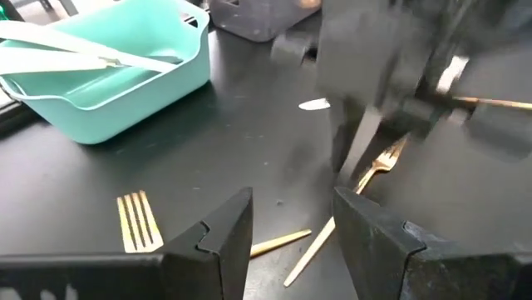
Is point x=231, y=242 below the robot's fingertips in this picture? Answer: Yes.
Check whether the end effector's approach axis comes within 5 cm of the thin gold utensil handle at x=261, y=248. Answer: No
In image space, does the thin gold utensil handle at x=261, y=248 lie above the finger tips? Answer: No.
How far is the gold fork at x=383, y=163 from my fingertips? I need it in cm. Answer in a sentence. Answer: The gold fork at x=383, y=163 sits 18.0 cm from the gripper's fingertips.
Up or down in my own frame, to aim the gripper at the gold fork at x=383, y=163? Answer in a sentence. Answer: In the gripper's frame, the vertical direction toward the gold fork at x=383, y=163 is down.
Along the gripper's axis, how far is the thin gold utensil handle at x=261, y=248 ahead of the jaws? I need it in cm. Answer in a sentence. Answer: The along-axis distance from the fingertips to the thin gold utensil handle at x=261, y=248 works out to 7.9 cm.
